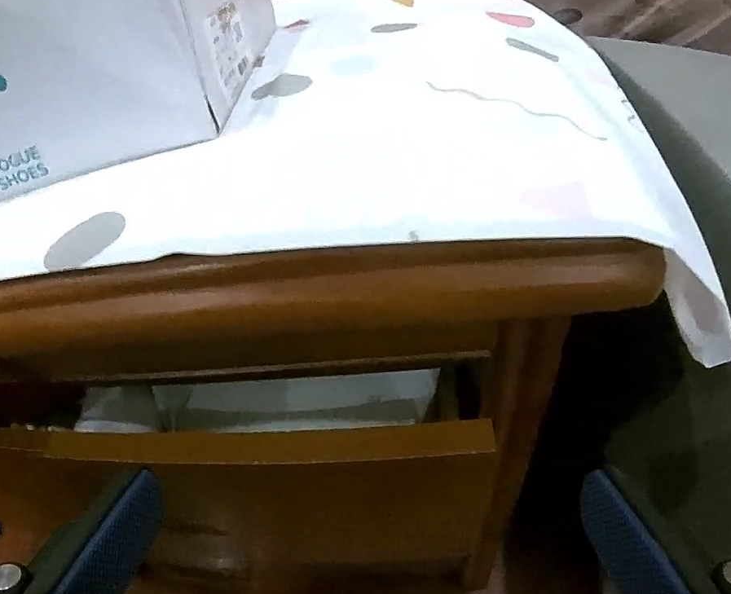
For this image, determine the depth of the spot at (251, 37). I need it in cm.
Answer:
about 25.7 cm
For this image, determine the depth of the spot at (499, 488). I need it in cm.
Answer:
about 28.0 cm
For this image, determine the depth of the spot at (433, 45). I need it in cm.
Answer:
about 25.3 cm
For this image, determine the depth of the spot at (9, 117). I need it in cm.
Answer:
about 16.9 cm
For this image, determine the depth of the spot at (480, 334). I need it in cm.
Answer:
about 19.3 cm
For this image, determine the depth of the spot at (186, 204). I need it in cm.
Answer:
about 15.4 cm
